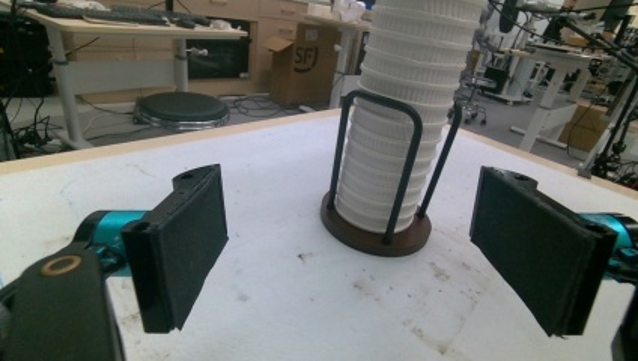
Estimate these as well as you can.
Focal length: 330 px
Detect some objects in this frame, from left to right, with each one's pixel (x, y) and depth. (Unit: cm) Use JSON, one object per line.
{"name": "white desk", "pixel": [72, 80], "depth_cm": 158.4}
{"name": "black round stool", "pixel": [172, 110], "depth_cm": 112.6}
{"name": "white desk", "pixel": [282, 288], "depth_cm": 23.3}
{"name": "brown cardboard box", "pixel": [303, 68], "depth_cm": 263.6}
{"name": "white desk", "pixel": [343, 83], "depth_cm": 236.0}
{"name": "black metal cup holder", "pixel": [391, 244], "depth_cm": 27.8}
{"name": "white paper cup stack", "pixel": [416, 50], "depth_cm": 22.1}
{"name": "white desk", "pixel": [546, 122], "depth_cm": 253.0}
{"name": "brown cardboard box", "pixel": [584, 128], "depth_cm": 290.4}

